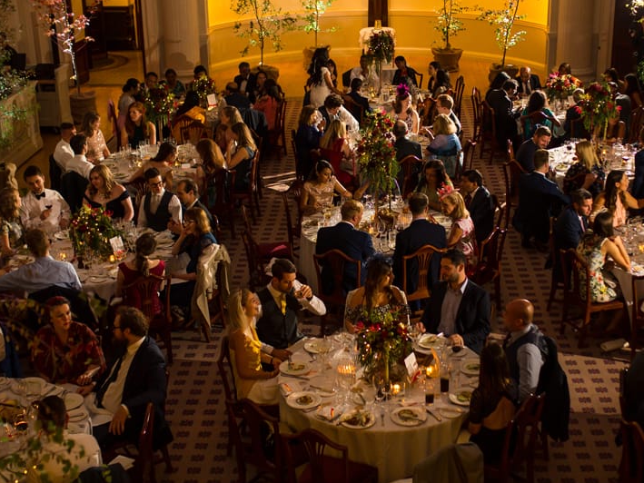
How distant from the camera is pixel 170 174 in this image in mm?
10612

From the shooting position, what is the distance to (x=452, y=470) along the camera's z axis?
18.5ft

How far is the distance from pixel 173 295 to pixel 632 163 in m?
5.50

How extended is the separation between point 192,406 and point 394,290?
1.93m

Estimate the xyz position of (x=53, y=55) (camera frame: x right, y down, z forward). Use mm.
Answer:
(-4792, -3320, 18233)

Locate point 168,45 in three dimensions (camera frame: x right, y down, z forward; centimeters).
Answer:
(-271, -347, 1797)

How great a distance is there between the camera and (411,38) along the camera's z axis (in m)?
21.3

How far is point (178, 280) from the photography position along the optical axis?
8.71 meters

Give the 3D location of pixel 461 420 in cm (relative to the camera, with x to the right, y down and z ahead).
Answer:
(87, 112, 621)

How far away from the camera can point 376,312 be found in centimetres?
641

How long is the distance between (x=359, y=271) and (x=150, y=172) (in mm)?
2207

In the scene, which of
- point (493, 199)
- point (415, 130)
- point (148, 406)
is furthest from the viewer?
point (415, 130)

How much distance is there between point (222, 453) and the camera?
7328 mm

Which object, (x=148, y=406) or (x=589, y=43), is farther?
(x=589, y=43)

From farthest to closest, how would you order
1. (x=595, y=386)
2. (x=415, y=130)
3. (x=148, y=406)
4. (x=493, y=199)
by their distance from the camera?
(x=415, y=130)
(x=493, y=199)
(x=595, y=386)
(x=148, y=406)

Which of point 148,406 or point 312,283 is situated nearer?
point 148,406

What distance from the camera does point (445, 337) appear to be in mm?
7165

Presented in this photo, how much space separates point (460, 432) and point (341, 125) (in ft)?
19.5

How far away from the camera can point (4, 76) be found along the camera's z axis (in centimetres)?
1356

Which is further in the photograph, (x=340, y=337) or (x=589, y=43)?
(x=589, y=43)

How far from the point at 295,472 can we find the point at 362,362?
0.80 m

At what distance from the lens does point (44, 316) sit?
730 centimetres

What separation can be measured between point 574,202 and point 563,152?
277cm
